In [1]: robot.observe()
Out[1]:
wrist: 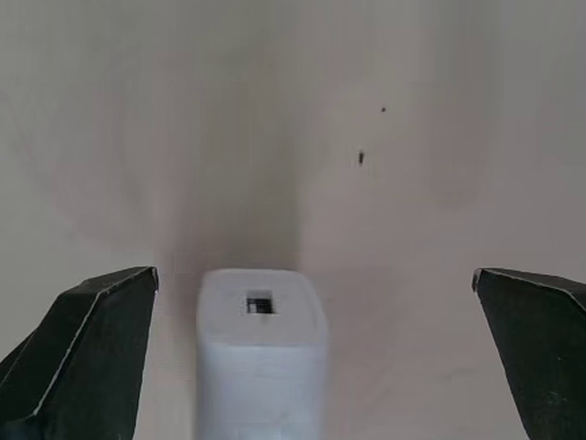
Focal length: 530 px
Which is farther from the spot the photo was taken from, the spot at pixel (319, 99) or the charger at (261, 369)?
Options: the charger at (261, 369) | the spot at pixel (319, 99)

the spot at pixel (319, 99)

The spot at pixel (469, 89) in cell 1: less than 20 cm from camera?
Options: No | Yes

Yes

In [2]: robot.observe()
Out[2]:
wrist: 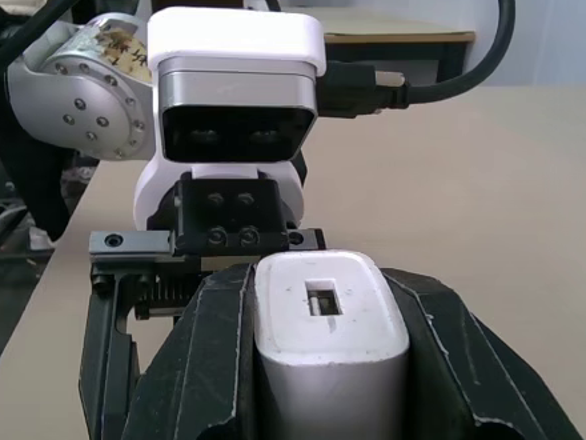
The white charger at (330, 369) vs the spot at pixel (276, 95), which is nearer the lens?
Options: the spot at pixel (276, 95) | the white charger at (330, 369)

the white charger at (330, 369)

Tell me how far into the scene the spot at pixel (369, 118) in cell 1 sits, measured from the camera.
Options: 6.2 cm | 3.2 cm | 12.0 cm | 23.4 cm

12.0 cm

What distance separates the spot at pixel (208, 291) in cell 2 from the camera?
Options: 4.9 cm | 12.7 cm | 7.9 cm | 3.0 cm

7.9 cm

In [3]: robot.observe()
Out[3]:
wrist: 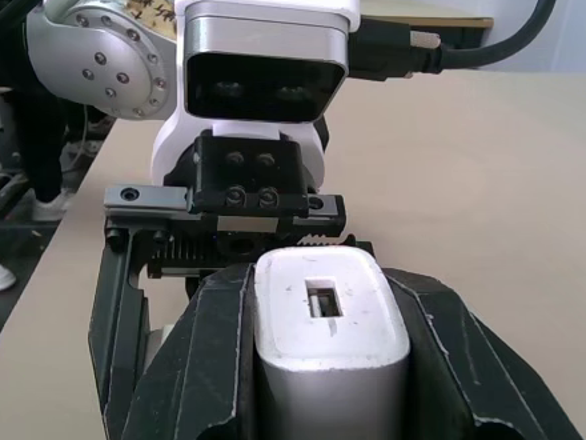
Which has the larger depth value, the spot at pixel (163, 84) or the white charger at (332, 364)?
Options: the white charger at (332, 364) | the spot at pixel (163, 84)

the spot at pixel (163, 84)

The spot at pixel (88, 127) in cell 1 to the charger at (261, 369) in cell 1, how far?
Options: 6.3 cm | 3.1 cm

6.3 cm

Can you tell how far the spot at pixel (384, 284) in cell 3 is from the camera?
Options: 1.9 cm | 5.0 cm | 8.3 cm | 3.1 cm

8.3 cm

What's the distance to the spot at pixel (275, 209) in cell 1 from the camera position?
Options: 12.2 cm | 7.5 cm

12.2 cm

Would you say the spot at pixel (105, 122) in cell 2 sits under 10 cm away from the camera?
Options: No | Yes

No

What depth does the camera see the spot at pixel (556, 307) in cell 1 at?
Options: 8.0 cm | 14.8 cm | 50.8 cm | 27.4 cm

8.0 cm

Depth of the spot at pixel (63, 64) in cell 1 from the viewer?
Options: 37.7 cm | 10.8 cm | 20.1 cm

10.8 cm

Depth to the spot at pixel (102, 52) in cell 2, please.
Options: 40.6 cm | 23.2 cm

23.2 cm

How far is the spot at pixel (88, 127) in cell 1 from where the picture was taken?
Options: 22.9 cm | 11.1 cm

11.1 cm

